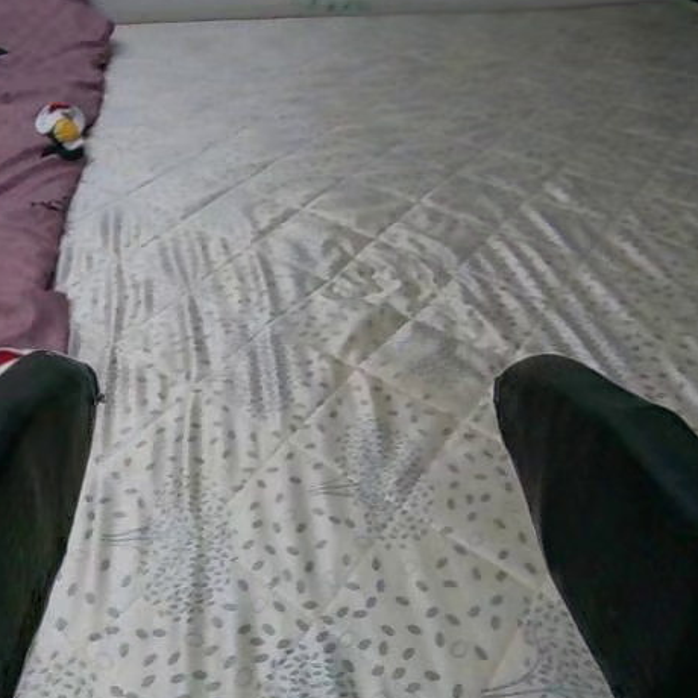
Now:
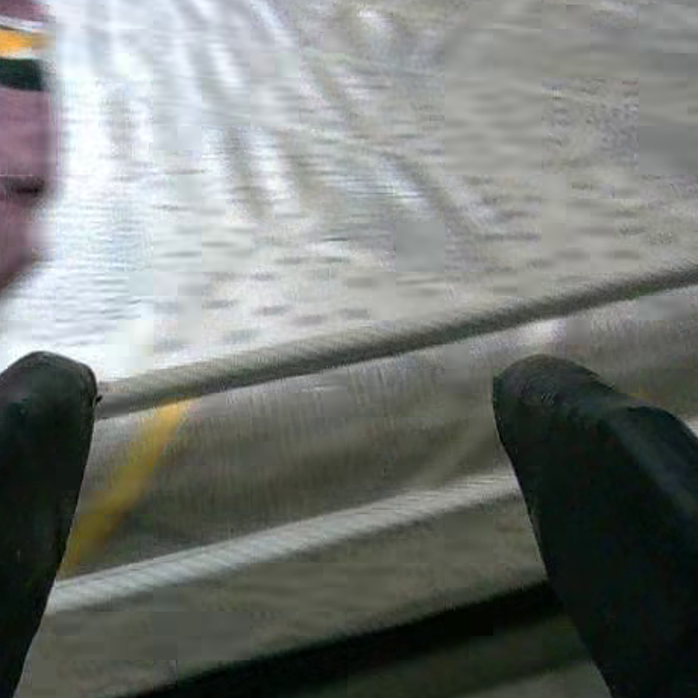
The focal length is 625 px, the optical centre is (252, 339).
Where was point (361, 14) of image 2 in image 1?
[354, 375]
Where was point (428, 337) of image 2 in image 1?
out of view
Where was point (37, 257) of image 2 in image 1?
out of view
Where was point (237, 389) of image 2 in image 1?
out of view
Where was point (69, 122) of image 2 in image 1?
hidden
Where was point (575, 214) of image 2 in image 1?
out of view
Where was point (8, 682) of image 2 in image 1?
on the gripper
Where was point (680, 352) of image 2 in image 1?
out of view
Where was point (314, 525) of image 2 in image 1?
out of view
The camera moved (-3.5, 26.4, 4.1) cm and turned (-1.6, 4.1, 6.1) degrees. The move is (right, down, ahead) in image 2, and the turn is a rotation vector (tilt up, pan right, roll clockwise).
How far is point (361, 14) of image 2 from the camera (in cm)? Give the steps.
Match in image 1: (354, 375)
Lens distortion: small
With the camera's turn undone = (354, 375) rotated by (1.6, -4.1, -6.1) degrees = (311, 349)
Disparity in y = 349 − 14 = 335 px
Pixels from centre = 349 − 339 = 10 px
Depth = (focal length × move down − pixels from centre × move ahead) ÷ disparity = (625 × 26.4 − 10 × 4.1) ÷ 335 = (16500 − 41) ÷ 335 = 16459 ÷ 335 = 49.1 cm
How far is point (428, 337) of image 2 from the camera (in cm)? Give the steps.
Match in image 1: out of view, so can't triangulate
Depth ≈ 23.9 cm
